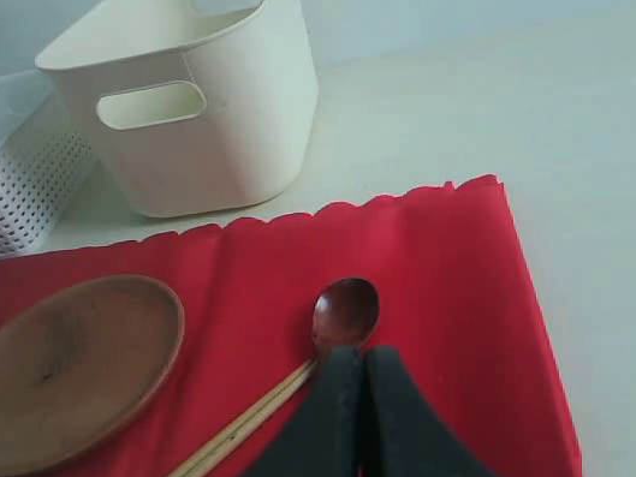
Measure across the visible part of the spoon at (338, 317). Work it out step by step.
True size ≈ 4.0 cm
Opposite edges: (311, 317), (379, 317)
Size in pixels = 379 - 311 = 68 px
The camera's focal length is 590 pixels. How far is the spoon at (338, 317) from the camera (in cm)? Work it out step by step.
Distance from the camera = focal length × true size / size in pixels = 590 × 4.0 / 68 = 34.7 cm
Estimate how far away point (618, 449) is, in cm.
26.5
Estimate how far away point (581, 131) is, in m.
0.466
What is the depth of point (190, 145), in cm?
44.3
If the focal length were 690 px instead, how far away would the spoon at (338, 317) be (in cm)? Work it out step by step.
Distance from the camera = focal length × true size / size in pixels = 690 × 4.0 / 68 = 40.6 cm
